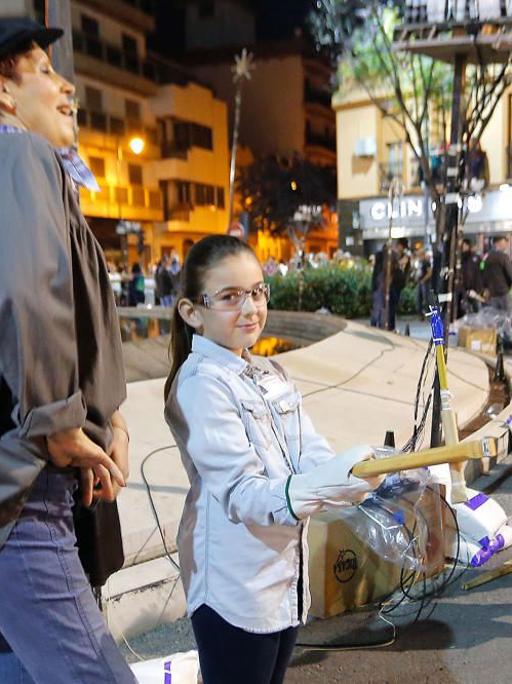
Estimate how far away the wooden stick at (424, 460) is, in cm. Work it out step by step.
Opposite edges: (351, 472), (496, 445)
Actual span ≈ 30.1 cm
Span in pixels = √((496 − 351)² + (472 − 445)²) = 147 px
Focal length ≈ 670 px
Distance from the camera = focal length × actual span ÷ span in pixels = 670 × 30.1 ÷ 147 = 137.2 cm
